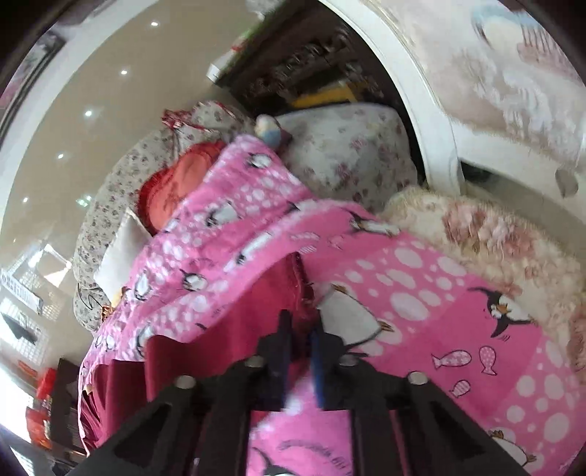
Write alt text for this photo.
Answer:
A dark gripper reaches toward dark red cloth on a pink patterned blanket in a furnished room.
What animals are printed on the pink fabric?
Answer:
Penguins and fish
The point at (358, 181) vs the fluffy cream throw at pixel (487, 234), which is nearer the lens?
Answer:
the fluffy cream throw at pixel (487, 234)
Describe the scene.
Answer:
A tilted, wide-angle view shows a bed or couch covered with a bright pink patterned blanket, with dark red cloth lying on it. Dark gripper jaws reach in from the bottom, near the red cloth. Cushions and floral fabrics surround the blanket, and small ceiling lights are visible at the upper left.
